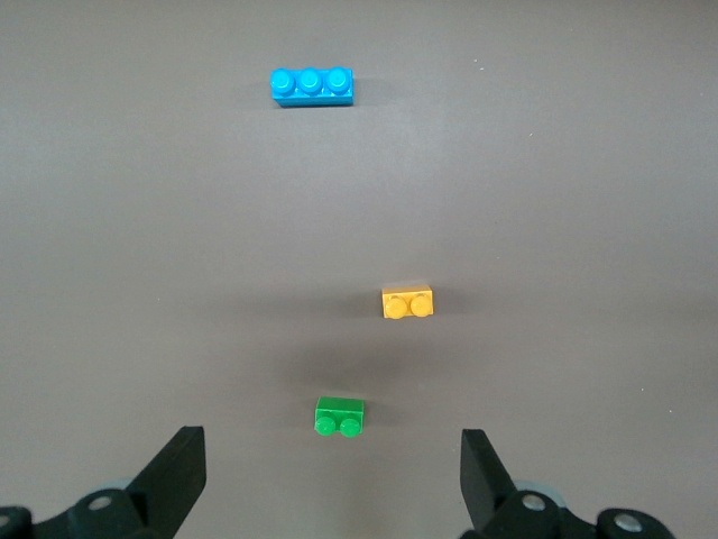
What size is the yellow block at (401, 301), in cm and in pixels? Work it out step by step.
Real size ≈ 6.0 cm
Opposite edges: (383, 303), (432, 300)
Size in pixels = √((432 - 383)² + (303 - 300)²) = 49 px
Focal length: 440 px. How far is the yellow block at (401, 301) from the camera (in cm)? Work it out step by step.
Depth = focal length × real size / size in pixels = 440 × 6.0 / 49 = 53.9 cm
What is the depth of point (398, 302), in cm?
53.8
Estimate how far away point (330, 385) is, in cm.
60.5
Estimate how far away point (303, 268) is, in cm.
57.8
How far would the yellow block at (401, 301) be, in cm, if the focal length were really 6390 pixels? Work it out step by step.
Depth = focal length × real size / size in pixels = 6390 × 6.0 / 49 = 782.4 cm
